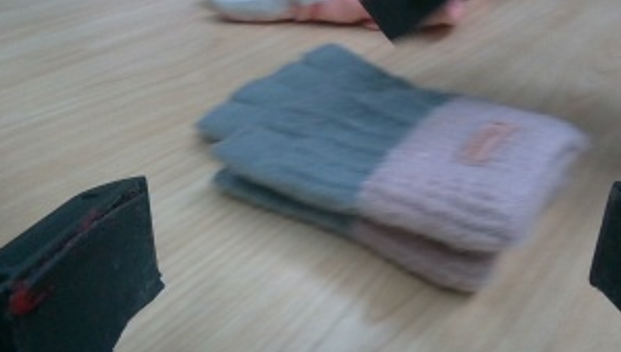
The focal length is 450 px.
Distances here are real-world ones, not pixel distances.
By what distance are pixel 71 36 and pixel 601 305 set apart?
1.211ft

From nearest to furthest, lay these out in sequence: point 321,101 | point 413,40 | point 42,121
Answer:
point 321,101 → point 42,121 → point 413,40

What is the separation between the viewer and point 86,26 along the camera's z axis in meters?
0.359

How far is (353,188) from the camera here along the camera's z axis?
0.164 m

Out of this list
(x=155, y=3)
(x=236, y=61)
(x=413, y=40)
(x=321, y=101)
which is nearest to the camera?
(x=321, y=101)

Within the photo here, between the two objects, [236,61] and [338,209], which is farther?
[236,61]

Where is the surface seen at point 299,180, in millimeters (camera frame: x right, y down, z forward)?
(-4, 2, 174)

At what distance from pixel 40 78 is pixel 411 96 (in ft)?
0.757

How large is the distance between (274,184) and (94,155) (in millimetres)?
100

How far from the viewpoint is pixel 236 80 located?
0.280 metres

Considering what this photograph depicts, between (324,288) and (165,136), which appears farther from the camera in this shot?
(165,136)

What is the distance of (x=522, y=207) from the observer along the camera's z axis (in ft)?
0.467

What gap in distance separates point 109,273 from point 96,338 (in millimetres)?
10

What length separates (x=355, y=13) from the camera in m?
0.328

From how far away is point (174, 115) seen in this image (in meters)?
0.249

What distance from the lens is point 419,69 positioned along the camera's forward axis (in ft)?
0.931

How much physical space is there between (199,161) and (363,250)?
3.65 inches

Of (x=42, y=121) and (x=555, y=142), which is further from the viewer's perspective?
(x=42, y=121)

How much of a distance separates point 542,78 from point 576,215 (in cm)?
12.5

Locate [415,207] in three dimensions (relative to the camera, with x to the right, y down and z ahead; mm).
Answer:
(36, 11, 151)

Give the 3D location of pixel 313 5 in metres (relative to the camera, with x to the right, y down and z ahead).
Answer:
(0.003, -0.124, 0.330)

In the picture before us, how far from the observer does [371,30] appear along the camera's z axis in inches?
13.22

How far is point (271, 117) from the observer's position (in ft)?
0.695
